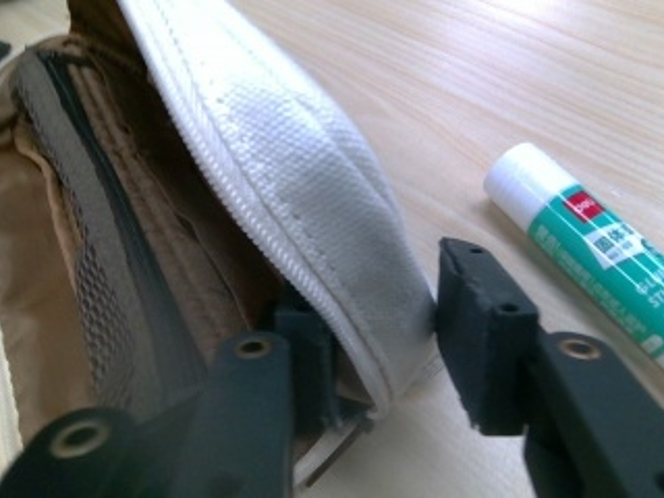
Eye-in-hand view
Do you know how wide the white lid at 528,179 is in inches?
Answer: 1.0
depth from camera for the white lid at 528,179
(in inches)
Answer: 6.5
